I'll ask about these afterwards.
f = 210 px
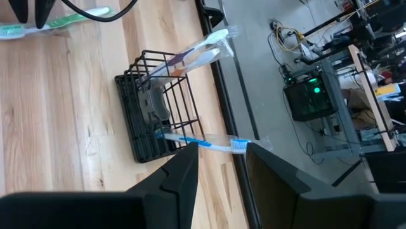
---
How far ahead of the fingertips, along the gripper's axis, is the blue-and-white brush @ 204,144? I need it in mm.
172 mm
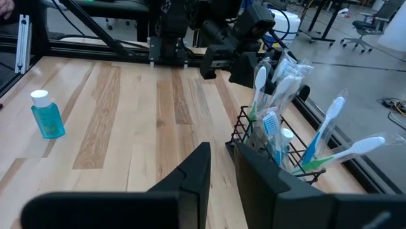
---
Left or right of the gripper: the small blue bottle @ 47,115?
left
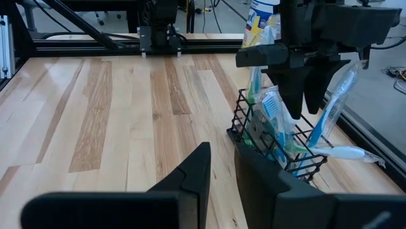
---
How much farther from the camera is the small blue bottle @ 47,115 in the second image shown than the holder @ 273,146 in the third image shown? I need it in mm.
61 mm
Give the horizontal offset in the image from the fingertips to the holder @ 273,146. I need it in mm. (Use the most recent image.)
right by 85 mm
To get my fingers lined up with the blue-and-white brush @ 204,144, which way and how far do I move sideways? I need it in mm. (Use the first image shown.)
left by 9 mm
